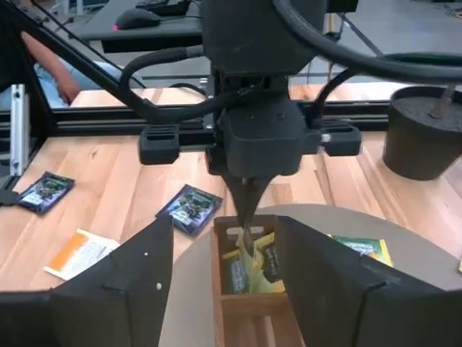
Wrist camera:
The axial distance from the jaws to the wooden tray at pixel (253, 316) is 5.8 in.
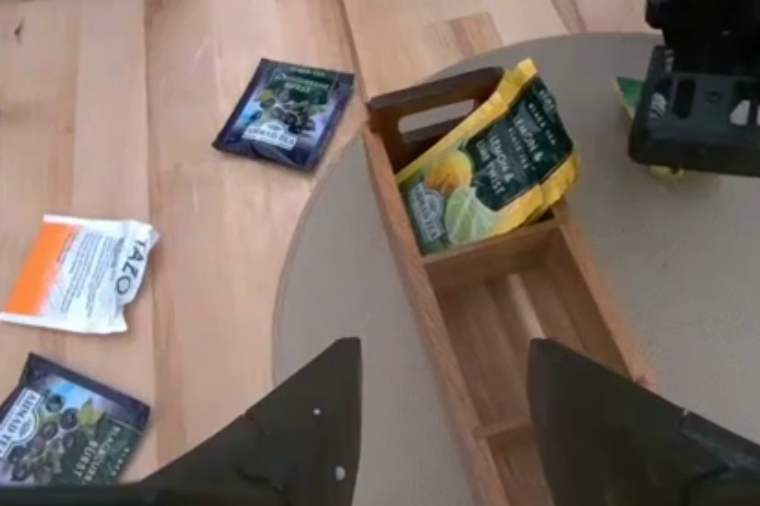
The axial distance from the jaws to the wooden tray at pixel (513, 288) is 7.1 in.
